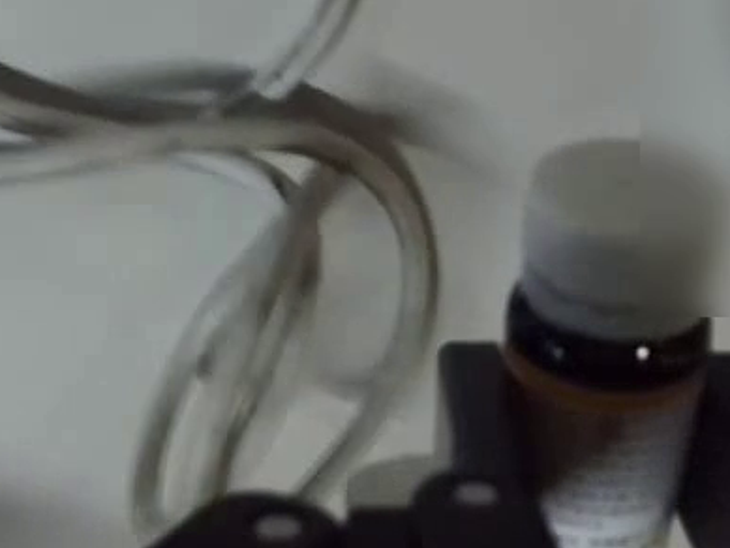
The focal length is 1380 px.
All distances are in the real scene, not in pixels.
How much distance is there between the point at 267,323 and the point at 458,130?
3.19 inches

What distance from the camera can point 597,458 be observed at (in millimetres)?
155

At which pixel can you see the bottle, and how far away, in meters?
(616, 393), 0.152 meters

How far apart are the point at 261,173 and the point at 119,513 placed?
6.57 inches

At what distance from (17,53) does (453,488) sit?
0.259 meters

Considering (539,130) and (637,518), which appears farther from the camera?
(539,130)

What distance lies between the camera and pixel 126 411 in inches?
16.93

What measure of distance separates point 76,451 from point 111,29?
0.152 metres

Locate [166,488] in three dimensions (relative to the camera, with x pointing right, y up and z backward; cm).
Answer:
(-6.5, -7.0, -44.6)

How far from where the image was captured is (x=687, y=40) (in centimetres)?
35.0

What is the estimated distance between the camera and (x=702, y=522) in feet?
0.527

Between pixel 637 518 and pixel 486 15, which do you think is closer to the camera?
pixel 637 518

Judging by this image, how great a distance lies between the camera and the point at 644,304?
148mm

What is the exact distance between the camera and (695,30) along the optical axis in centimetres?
34.8

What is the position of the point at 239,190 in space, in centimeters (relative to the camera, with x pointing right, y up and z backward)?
(-3.4, 2.3, -37.7)

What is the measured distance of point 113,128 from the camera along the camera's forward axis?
1.146 feet

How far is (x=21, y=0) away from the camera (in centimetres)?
34.6
